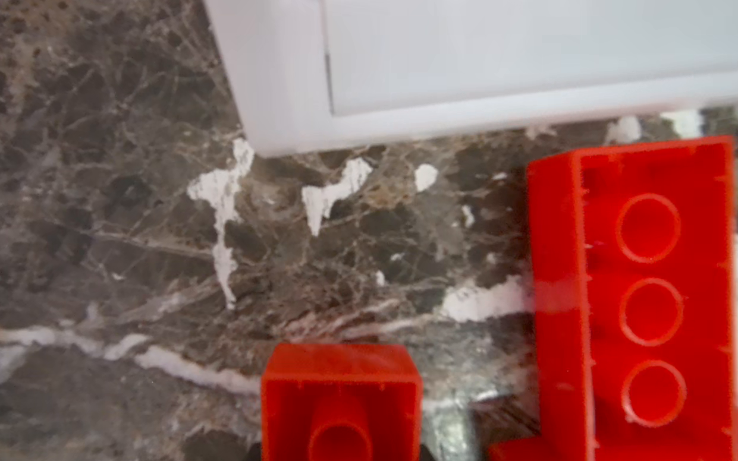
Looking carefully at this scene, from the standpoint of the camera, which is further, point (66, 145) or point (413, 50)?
point (66, 145)

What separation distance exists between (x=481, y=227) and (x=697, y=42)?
5.1cm

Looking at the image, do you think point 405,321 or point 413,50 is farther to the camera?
point 405,321

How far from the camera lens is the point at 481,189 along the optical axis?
105mm

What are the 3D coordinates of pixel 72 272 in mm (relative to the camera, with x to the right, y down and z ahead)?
(-76, 10, 97)

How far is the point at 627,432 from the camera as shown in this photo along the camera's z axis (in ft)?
0.303

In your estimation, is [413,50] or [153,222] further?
[153,222]

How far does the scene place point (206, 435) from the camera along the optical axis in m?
0.102

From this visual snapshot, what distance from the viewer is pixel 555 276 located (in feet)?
0.302

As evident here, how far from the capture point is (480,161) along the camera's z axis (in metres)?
0.105

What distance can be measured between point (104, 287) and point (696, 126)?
15.6 cm

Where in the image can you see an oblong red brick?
(339,407)

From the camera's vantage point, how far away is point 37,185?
0.313 ft

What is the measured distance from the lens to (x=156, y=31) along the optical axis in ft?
0.317

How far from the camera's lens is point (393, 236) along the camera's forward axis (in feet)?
0.340

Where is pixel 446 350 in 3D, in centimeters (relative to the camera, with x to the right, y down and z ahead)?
(2.0, 2.9, 10.6)

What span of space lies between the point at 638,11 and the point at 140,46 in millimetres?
104

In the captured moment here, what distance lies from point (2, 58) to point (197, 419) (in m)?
0.098
